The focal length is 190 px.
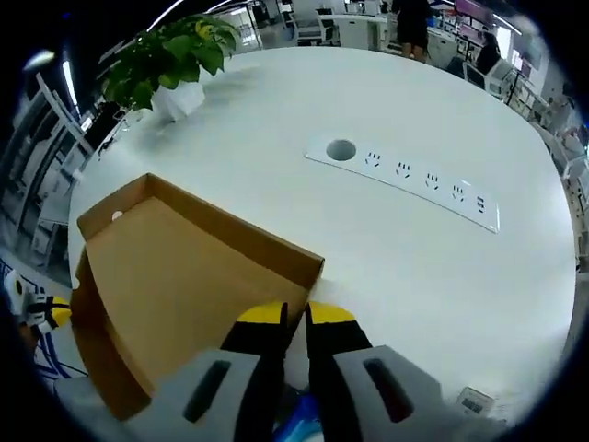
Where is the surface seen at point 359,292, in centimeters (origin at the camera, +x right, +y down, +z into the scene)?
(6.0, 7.0, 16.5)

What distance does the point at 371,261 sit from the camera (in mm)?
176

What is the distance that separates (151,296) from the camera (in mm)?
152

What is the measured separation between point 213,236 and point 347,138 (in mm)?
220

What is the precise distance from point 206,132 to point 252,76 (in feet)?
0.887

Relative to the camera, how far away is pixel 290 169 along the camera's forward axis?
0.247m

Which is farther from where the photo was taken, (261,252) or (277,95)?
(277,95)

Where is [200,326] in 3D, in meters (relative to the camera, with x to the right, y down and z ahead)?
(-0.084, 0.096, 0.136)

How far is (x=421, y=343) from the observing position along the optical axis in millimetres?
126

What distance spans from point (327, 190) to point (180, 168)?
26.5 centimetres

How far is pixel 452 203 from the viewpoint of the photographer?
18.1 centimetres

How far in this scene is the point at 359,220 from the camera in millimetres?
198

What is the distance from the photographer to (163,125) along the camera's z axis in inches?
17.27

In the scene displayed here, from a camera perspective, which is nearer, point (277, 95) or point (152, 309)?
point (152, 309)

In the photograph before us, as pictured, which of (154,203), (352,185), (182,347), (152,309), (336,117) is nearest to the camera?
(182,347)

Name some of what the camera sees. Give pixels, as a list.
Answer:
- small barcode sticker (472,404)

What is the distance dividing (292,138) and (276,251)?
189 mm

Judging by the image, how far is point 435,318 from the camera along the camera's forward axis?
134 millimetres
